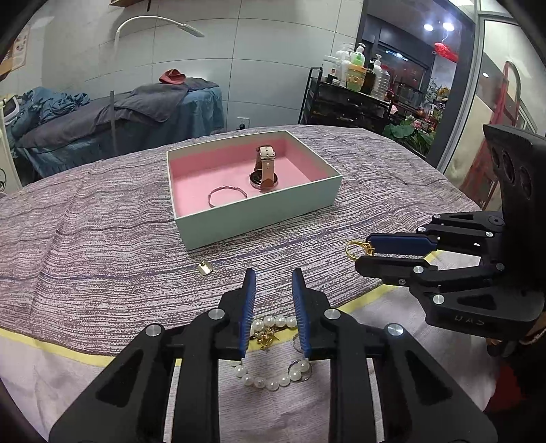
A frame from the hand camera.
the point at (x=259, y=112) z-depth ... 124.5 cm
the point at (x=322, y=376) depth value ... 12.5 cm
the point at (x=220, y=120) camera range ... 102.6 cm
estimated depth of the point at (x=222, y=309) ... 8.5 cm
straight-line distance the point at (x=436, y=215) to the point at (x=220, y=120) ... 111.8 cm
